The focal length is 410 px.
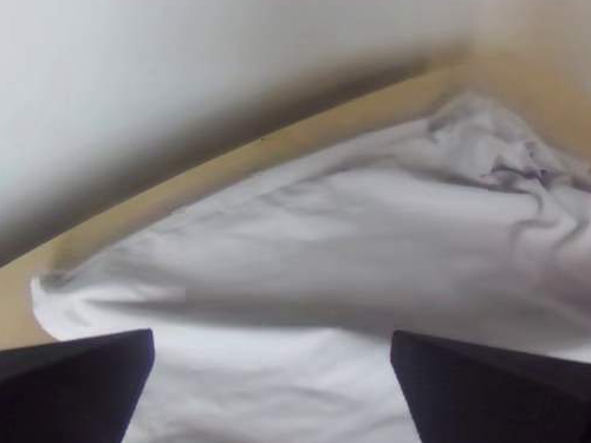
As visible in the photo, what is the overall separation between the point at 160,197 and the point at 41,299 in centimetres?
13.9

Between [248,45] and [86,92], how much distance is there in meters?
0.25

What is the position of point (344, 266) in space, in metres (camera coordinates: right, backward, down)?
(0.039, -0.317, 0.035)

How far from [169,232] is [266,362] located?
5.45 inches

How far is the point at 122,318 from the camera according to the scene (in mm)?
271

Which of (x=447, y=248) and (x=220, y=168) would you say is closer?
(x=447, y=248)

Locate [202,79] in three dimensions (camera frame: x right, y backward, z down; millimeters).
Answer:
(-133, -562, -209)

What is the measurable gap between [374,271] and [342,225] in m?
0.05

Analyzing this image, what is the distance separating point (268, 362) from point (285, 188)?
0.545 ft

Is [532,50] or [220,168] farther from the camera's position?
[532,50]

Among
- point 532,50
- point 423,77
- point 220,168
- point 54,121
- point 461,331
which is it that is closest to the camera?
point 461,331

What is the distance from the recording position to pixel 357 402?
0.24 meters

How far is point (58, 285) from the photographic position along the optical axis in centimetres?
28.3

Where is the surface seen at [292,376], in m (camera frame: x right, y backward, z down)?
(-0.001, -0.254, 0.101)

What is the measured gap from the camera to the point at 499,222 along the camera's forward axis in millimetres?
364

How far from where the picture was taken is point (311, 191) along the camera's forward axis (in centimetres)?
36.9

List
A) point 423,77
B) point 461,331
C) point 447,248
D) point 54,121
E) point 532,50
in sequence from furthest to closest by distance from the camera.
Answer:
point 532,50 → point 423,77 → point 54,121 → point 447,248 → point 461,331

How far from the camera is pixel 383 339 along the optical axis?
10.82 inches

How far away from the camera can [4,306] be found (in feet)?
0.86

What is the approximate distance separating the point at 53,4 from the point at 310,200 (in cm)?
35.8

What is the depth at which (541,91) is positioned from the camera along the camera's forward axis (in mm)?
587

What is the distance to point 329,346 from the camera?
27.0 centimetres

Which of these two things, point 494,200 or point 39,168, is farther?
point 39,168
